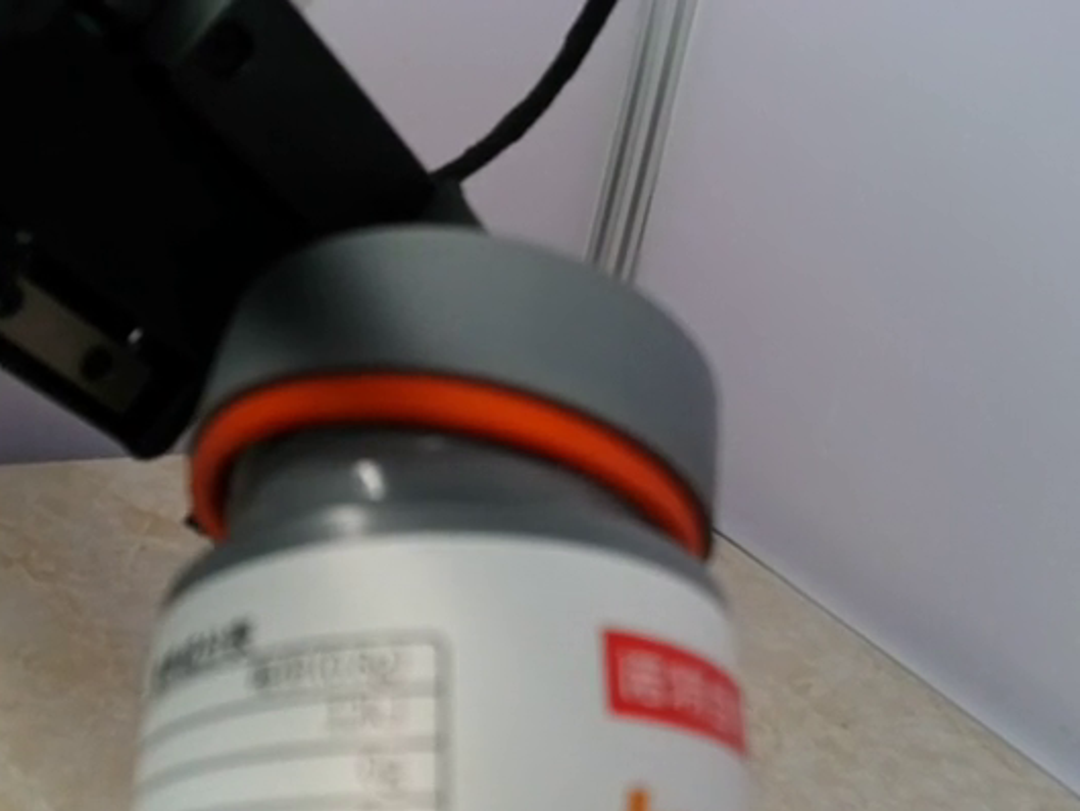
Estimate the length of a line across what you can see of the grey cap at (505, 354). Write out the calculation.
True size ~ 4.5 cm
Edges: (242, 304), (715, 395)
Size in the image = sqrt((715 - 242)**2 + (395 - 304)**2) = 482 px
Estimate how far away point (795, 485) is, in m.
0.743
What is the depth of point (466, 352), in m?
0.078
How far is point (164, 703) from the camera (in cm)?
7.6
